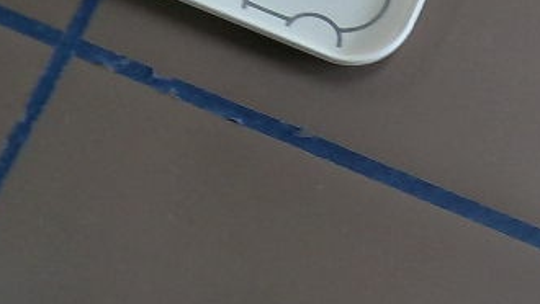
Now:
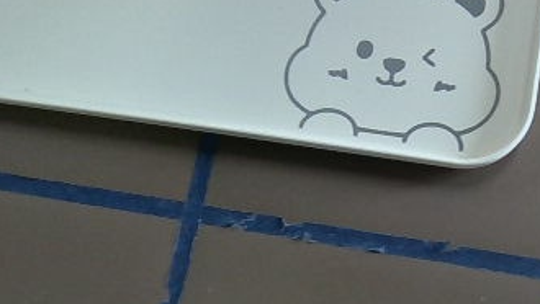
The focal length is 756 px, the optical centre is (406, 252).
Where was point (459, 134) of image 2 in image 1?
[340, 31]
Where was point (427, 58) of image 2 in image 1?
out of view
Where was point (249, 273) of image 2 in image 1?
[108, 112]
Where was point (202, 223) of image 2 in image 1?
[74, 54]
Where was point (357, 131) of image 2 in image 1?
[246, 5]
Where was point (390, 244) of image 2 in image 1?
[249, 117]
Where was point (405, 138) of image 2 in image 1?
[289, 22]
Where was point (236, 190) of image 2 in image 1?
[115, 31]
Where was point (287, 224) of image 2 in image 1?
[156, 76]
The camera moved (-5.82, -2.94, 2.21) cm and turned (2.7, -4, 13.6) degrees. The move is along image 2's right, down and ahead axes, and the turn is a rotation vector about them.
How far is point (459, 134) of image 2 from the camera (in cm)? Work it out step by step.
Same point in image 1: (340, 31)
Lens distortion: small
Without the rotation = (340, 31) rotated by (-2.7, 4, -13.6) degrees = (348, 85)
Shift in x = 348 − 459 = -111 px
Pixels from centre = 348 − 406 = -58 px
Depth = (focal length × move right − pixels from centre × move ahead) ÷ shift = (756 × (-5.82) − (-58) × 2.21) ÷ (-111) = (-4399.92 − (-128.18)) ÷ (-111) = -4271.74 ÷ (-111) = 38.5 cm
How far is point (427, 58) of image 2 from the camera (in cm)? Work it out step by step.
Same point in image 1: out of view, so can't triangulate
Depth by eye ≈ 39.4 cm
